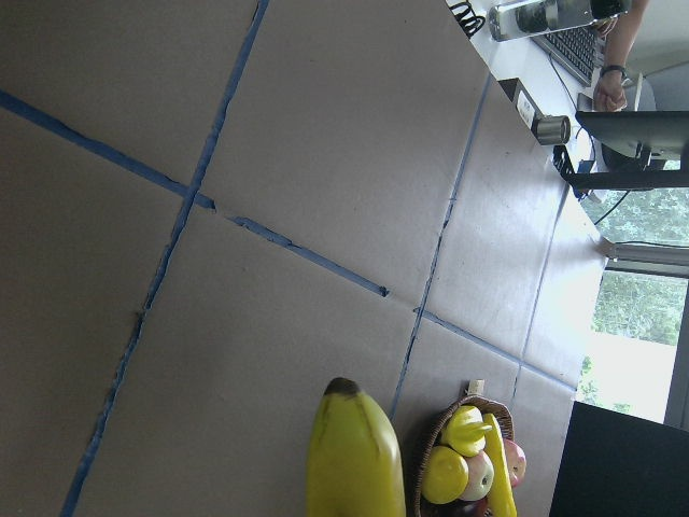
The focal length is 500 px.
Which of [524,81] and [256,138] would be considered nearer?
[256,138]

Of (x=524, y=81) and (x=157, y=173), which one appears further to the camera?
(x=524, y=81)

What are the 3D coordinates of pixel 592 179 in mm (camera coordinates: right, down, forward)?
(591, -196, 1196)

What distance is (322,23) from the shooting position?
523 millimetres

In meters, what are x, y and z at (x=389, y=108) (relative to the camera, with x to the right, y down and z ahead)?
(0.054, -0.189, 0.617)

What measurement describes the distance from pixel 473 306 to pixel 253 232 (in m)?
0.47

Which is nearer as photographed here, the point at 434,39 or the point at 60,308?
the point at 60,308

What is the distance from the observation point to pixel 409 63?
63.8 cm

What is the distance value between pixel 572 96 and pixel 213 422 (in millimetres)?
1275

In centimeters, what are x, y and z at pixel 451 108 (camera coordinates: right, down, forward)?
(15.3, -22.1, 72.2)

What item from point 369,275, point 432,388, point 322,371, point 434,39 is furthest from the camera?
point 432,388

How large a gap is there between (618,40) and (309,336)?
1415mm

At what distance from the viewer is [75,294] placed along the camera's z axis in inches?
14.59

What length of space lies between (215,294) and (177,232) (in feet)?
0.23

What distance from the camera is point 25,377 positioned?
35.2 cm

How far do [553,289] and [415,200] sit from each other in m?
0.57

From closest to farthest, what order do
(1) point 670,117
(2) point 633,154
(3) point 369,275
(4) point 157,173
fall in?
(4) point 157,173, (3) point 369,275, (1) point 670,117, (2) point 633,154

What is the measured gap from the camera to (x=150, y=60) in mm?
394

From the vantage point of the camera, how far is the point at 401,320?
682mm

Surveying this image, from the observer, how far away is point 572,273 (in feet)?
3.85

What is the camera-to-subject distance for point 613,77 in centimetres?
145.7

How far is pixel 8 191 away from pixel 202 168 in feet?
0.49

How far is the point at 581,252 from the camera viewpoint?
3.969 feet
